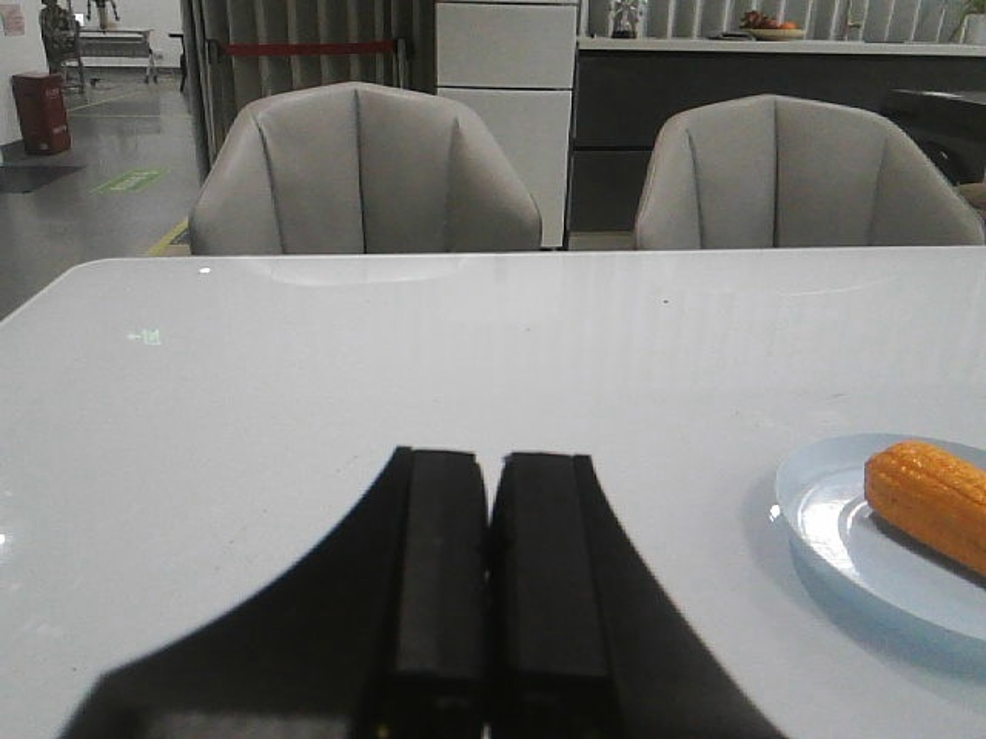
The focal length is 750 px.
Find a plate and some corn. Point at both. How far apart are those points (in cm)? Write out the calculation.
Plate: at (843, 538), depth ≈ 41.4 cm
Corn: at (922, 488), depth ≈ 40.2 cm
Offset in the image plane ≈ 4.6 cm
Depth offset = 41.4 - 40.2 = 1.2 cm
Total distance = √(offset in the image plane² + depth offset²) = √(4.6² + 1.2²) = 4.8 cm
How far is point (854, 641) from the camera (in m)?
0.35
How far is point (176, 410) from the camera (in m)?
0.54
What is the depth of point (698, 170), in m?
1.10
